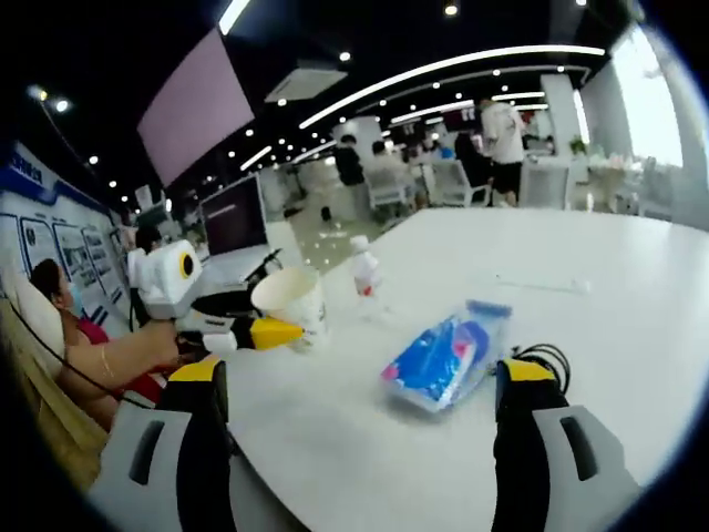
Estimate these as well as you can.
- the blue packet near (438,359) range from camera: 0.9 feet
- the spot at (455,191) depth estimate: 7.2 feet
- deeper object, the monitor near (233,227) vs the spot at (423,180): the spot at (423,180)
